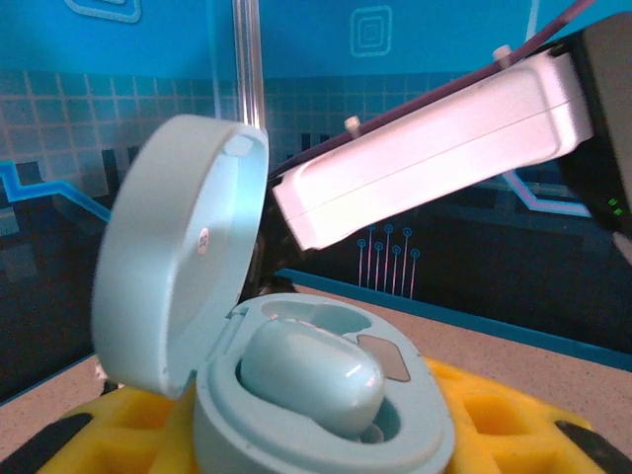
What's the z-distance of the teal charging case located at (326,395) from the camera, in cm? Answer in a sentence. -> The depth of the teal charging case located at (326,395) is 5.0 cm.
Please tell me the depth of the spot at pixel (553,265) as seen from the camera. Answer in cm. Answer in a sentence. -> The spot at pixel (553,265) appears at a camera distance of 60.3 cm.
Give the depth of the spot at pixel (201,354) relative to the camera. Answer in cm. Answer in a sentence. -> The spot at pixel (201,354) has a depth from the camera of 6.7 cm.
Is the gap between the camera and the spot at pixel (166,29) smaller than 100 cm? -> Yes
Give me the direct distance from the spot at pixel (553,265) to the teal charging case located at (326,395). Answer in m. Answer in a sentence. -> A straight line from the spot at pixel (553,265) to the teal charging case located at (326,395) would be 0.669 m long.
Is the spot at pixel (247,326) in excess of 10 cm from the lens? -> No
